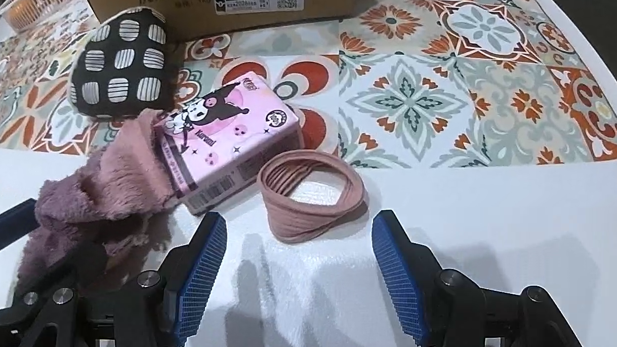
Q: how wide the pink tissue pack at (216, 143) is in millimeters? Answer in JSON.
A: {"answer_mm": 67}
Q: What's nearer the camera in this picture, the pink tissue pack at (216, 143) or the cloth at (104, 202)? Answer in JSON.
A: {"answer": "cloth"}
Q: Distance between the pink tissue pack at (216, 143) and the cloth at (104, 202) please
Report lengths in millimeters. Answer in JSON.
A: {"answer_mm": 62}
